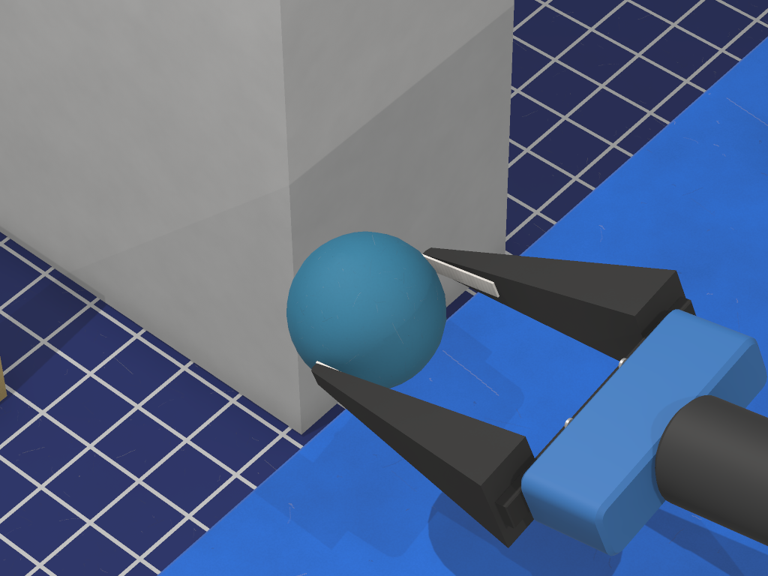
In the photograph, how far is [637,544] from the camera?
1.169 m

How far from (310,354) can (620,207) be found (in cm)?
27.2

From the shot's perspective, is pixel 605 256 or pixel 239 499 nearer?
pixel 605 256

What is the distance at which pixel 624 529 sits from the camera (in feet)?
3.225

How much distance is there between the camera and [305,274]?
42.99 inches

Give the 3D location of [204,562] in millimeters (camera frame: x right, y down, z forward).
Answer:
(-79, 120, 1164)

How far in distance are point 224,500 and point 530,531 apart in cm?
97.7

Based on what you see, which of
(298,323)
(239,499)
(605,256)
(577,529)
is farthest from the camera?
(239,499)

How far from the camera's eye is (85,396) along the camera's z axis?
2.206 meters

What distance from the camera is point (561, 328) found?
107.8 centimetres

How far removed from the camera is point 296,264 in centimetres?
202.6

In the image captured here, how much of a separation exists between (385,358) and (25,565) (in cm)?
106.2

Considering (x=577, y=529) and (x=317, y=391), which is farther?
(x=317, y=391)

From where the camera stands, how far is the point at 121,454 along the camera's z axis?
216.3 cm

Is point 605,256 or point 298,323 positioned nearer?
point 298,323

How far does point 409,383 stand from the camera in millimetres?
1233

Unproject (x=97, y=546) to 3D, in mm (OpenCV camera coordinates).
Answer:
(-227, 204, 2100)

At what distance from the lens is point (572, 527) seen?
3.240ft

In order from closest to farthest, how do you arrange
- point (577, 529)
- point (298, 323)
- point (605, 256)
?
point (577, 529) < point (298, 323) < point (605, 256)

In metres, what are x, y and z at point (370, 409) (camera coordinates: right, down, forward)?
(-0.005, 0.048, 1.052)

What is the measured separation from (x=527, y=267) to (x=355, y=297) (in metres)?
0.071

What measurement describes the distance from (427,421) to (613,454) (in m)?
0.082

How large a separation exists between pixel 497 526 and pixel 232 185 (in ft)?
3.391
